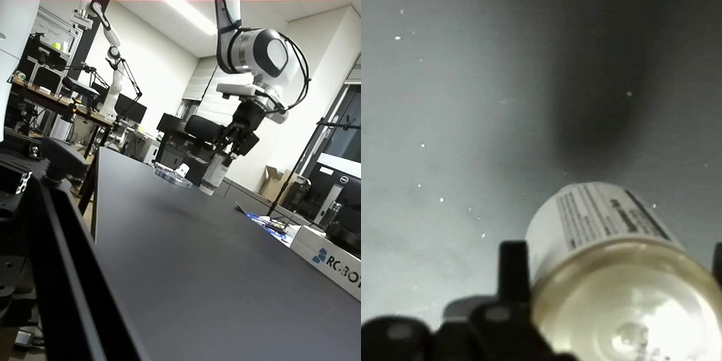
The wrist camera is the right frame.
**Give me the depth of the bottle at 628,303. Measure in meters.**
I'd estimate 0.158 meters.

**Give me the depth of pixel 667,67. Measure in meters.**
I'd estimate 0.323 meters.

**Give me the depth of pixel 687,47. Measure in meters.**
I'd estimate 0.322 meters.

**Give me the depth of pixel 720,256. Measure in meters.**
I'd estimate 0.160 meters.

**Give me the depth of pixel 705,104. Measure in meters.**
I'd estimate 0.327 meters.

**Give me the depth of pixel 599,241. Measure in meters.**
I'd estimate 0.164 meters.

